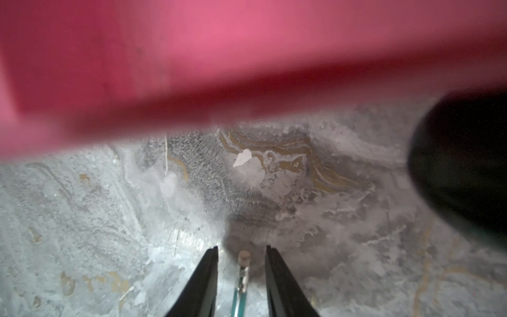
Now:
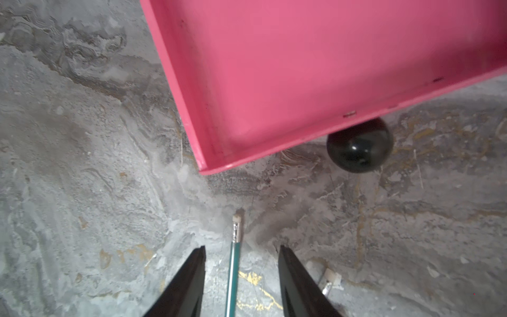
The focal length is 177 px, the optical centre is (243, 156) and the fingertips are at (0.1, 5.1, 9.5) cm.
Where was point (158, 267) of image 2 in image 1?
[136, 303]
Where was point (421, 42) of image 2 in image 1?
out of view
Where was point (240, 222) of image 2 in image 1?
[249, 265]
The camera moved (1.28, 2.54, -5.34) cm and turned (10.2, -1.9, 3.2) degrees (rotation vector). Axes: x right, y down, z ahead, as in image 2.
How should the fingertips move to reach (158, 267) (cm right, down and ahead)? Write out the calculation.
In image 1: (136, 303)
Lens distortion: small
Corrected for the turn = (136, 303) rotated by (-10.2, 1.9, -3.2) degrees = (135, 369)
Shift in y = 369 - 267 = 102 px
Pixels from centre = 369 - 156 = 213 px
Depth = (focal length * move down - pixels from centre * move ahead) / shift = (177 * 2.54 - 213 * (-5.34)) / 102 = (449.58 - (-1137.42)) / 102 = 1587 / 102 = 15.6 cm
Right of the camera ~ -7.5 cm
Down from the camera ~ 9.1 cm
From the fingertips = (right, down, depth) - fingertips = (-7.5, 9.1, 15.6) - (0.1, 5.1, 9.5) = (-7.6, 4.0, 6.1) cm
Is that point where the fingertips would close? no
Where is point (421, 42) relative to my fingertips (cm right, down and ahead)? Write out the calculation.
In image 1: out of view, so can't triangulate
Depth ~ 11.1 cm
Right of the camera ~ 11.2 cm
Down from the camera ~ -6.7 cm
From the fingertips = (right, down, depth) - fingertips = (11.2, -6.7, 11.1) - (0.1, 5.1, 9.5) = (11.1, -11.8, 1.6) cm
Is that point where the fingertips would close? no
